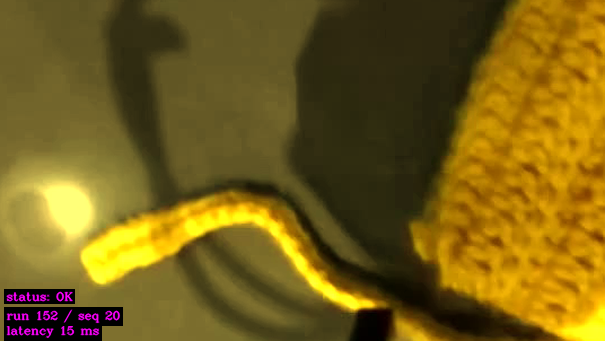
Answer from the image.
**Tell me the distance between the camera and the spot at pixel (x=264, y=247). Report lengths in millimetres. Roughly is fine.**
251

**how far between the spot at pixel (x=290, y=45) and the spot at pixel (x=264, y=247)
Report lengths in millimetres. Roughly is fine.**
60

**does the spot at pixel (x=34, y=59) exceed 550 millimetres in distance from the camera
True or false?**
false

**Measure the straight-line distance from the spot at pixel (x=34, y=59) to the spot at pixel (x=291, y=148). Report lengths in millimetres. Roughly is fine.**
79

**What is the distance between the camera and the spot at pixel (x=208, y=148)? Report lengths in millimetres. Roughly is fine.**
249

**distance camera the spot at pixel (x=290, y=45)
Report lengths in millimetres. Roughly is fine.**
233

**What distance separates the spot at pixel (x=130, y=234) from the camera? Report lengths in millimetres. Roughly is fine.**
258

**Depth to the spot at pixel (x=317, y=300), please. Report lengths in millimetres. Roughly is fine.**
249

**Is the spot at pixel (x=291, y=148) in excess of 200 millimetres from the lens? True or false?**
true

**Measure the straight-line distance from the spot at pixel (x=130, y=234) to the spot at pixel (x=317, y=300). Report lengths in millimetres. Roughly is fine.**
58

